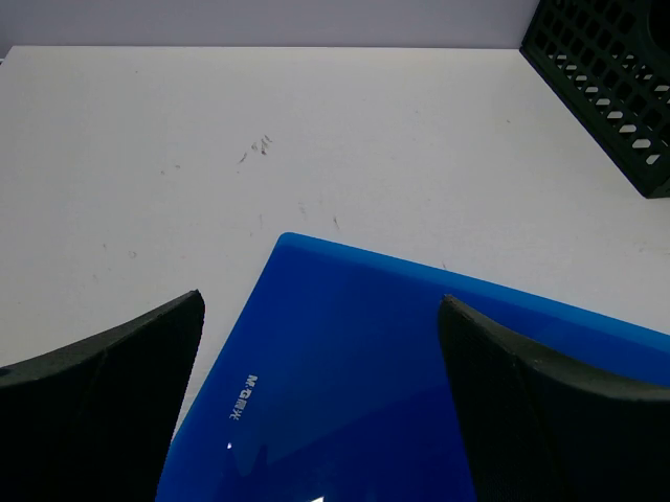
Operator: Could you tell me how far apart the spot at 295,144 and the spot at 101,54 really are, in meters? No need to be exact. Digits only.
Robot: 0.24
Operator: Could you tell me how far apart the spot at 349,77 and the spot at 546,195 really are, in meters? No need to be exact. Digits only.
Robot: 0.23
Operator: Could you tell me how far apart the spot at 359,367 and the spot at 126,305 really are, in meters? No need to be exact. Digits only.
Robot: 0.15
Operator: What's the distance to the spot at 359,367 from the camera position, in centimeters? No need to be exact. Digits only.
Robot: 23
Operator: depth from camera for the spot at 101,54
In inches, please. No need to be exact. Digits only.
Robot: 16
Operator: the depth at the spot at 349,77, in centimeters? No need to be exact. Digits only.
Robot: 42
